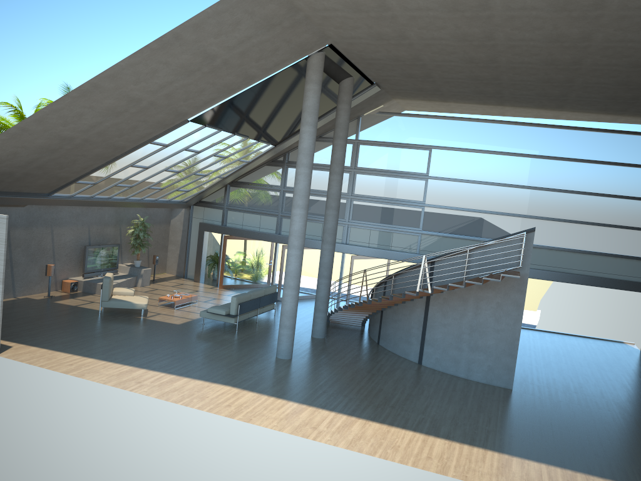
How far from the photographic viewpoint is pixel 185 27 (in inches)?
368

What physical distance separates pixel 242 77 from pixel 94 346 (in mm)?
6696

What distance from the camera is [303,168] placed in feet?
40.6

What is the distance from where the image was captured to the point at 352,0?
367 inches

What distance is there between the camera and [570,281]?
16900mm

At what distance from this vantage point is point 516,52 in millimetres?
11296

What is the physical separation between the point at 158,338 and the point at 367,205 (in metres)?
8.28

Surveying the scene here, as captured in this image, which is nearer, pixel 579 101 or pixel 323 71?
pixel 323 71

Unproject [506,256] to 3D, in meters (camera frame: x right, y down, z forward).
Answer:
(4.11, 0.35, 12.28)

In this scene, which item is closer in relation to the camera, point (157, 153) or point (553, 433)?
point (553, 433)

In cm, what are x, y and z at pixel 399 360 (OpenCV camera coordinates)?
(195, 295, 1367)

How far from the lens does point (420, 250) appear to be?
1801 cm

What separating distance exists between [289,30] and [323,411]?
7209mm

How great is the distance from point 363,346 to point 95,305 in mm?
7658

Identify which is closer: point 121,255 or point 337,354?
point 337,354

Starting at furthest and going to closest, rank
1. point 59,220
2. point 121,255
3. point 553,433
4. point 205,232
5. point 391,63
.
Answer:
point 205,232 → point 121,255 → point 59,220 → point 391,63 → point 553,433

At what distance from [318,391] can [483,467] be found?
11.6ft

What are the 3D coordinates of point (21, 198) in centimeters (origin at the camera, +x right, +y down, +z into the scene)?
(-756, -105, 1404)

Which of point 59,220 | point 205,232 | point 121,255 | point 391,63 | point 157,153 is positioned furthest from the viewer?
point 205,232

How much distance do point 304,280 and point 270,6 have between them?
38.4 ft

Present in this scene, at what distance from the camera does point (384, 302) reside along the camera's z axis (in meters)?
13.5

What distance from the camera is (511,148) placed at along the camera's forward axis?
17273mm

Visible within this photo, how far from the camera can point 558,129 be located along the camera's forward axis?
1699 centimetres
